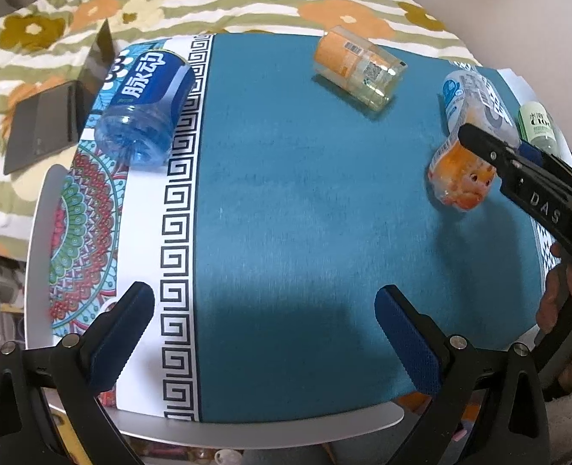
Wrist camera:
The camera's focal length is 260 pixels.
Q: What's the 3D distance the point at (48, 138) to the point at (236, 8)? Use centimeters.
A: I'd say 61.5 cm.
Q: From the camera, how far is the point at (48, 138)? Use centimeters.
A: 36.5 cm, roughly.
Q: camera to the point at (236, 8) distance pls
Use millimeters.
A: The depth is 541 mm.
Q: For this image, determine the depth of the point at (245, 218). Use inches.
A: Looks like 7.5 in.
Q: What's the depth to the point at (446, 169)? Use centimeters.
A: It's about 18.1 cm away.
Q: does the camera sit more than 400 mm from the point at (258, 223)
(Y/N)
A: N
